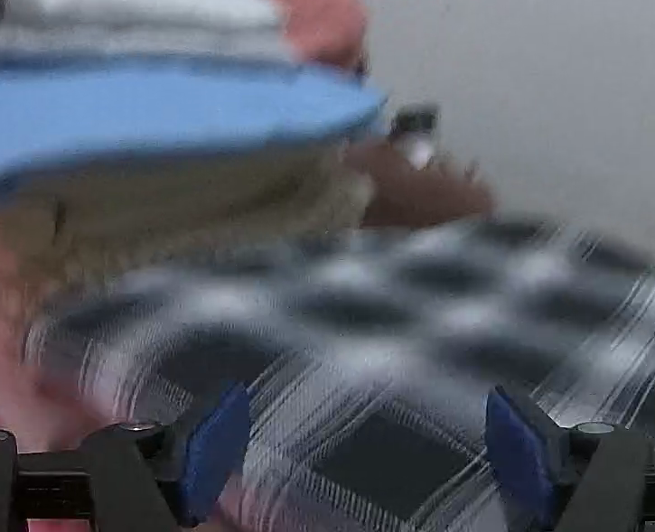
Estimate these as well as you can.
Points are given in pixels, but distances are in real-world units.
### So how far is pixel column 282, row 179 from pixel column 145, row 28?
9.1 cm

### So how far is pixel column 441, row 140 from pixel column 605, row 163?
30.5 cm

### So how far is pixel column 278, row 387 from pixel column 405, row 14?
114.6 cm

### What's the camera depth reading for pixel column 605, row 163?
106.5 cm

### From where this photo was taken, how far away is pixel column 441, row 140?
120.8 cm

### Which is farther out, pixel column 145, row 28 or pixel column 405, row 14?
pixel column 405, row 14

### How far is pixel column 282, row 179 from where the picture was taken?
30.2 cm

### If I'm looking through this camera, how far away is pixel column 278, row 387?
16.7 cm

